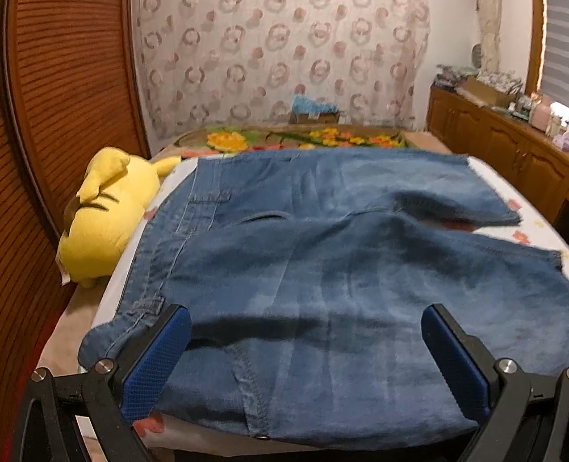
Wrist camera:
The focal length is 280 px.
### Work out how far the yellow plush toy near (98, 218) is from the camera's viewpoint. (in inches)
18.8 in

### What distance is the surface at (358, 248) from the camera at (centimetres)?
26.0 cm

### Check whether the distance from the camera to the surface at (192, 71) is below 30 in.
no

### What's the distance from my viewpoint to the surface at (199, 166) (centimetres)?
45.1 cm

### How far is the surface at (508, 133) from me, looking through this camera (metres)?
1.170 m

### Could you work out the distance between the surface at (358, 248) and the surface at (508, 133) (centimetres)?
167.6 cm

